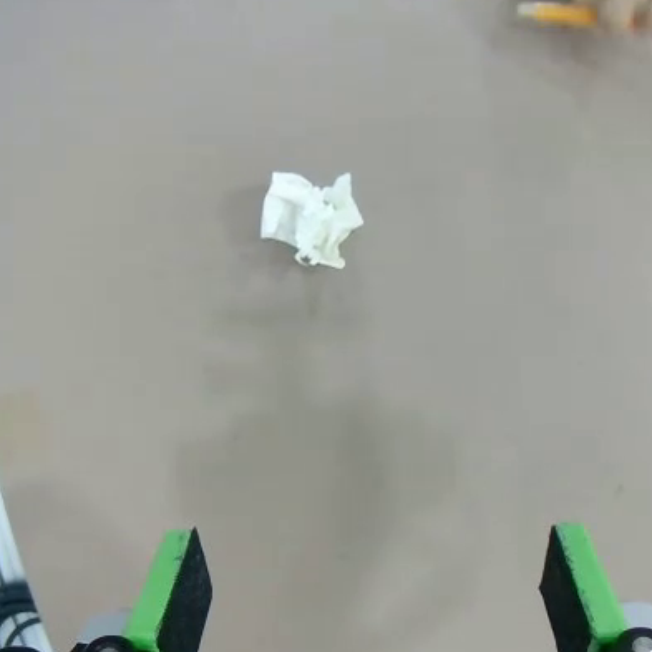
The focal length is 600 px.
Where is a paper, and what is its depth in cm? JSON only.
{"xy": [309, 216], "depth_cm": 32.8}
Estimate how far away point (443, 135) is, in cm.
36.3
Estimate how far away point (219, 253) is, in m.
0.338
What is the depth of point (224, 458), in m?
0.337
